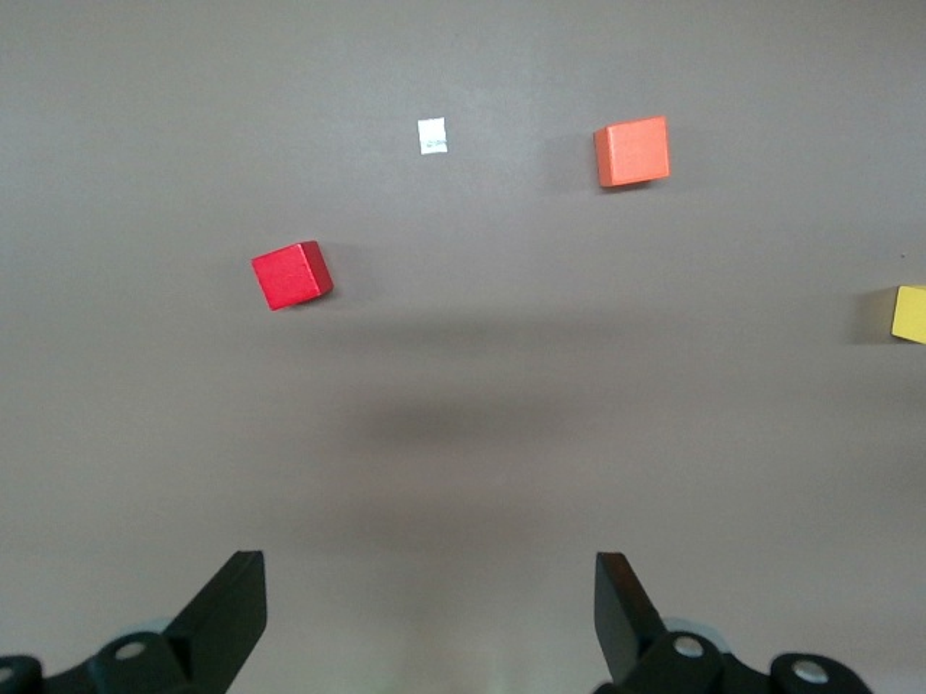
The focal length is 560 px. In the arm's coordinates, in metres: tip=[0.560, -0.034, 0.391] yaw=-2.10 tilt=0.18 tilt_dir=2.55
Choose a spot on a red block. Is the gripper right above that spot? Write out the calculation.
Red block: pixel (291, 273)
Going straight down, the gripper lands at: (460, 309)
Offset right in the image: about -0.145 m
Offset up in the image: about 0.044 m
Image right, in the arm's axes = (cos(yaw), sin(yaw)) = (cos(-2.10), sin(-2.10)) = (-0.505, -0.863)
Image up, in the arm's axes = (-sin(yaw), cos(yaw)) = (0.863, -0.505)
Move = offset right * image right + offset up * image up = -0.145 * (-0.505, -0.863) + 0.044 * (0.863, -0.505) = (0.111, 0.103) m
Goal = tip + move = (0.560, -0.034) + (0.111, 0.103) = (0.671, 0.069) m
Distance to move = sqrt(0.111^2 + 0.103^2) = 0.151 m
Lined up (within 0.02 m)? 0.151 >= 0.02, so no
